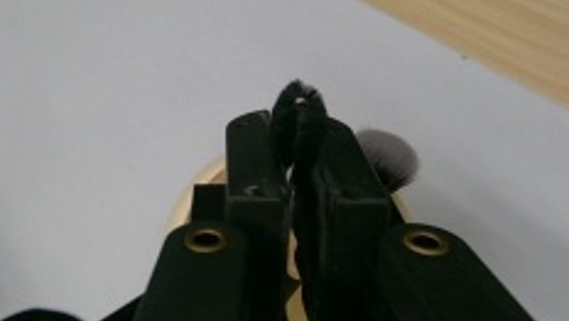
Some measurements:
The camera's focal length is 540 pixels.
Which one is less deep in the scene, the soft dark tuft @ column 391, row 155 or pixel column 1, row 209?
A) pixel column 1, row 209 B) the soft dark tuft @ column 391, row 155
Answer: B
